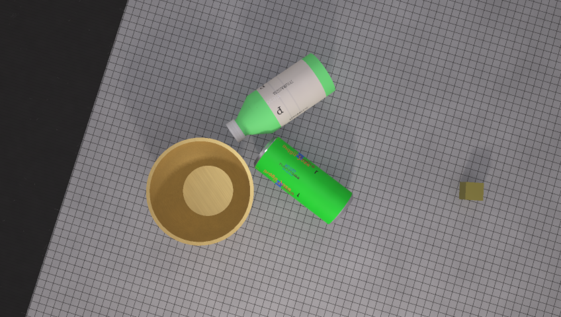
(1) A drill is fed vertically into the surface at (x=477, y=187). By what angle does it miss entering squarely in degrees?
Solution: about 0 degrees
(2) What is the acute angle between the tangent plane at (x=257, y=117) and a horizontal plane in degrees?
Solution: about 32 degrees
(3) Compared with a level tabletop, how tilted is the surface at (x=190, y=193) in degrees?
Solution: about 0 degrees
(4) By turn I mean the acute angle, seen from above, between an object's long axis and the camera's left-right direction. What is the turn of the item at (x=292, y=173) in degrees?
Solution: about 37 degrees
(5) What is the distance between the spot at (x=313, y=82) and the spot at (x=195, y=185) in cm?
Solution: about 21.8 centimetres
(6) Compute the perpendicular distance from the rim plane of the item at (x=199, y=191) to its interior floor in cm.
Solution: about 6.5 centimetres
